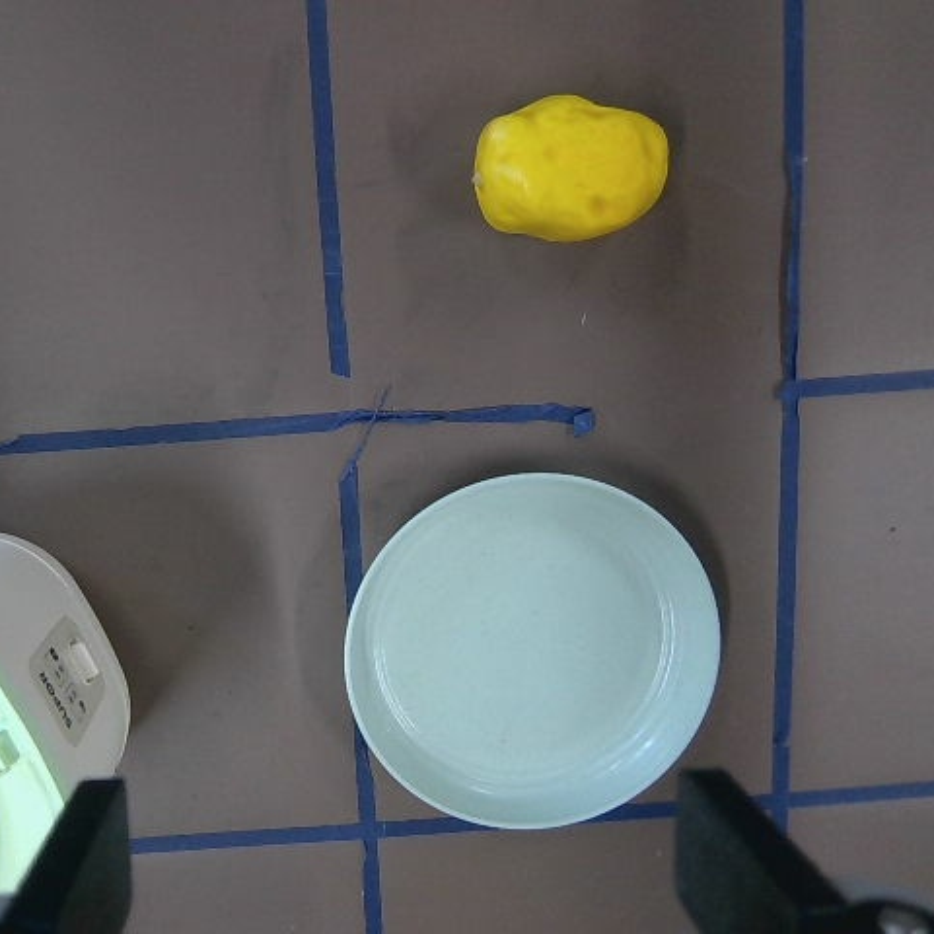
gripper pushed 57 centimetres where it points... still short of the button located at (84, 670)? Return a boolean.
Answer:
false
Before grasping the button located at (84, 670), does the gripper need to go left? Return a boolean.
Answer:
true
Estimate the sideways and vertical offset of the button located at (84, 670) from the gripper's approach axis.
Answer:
left 12.7 centimetres / down 6.0 centimetres
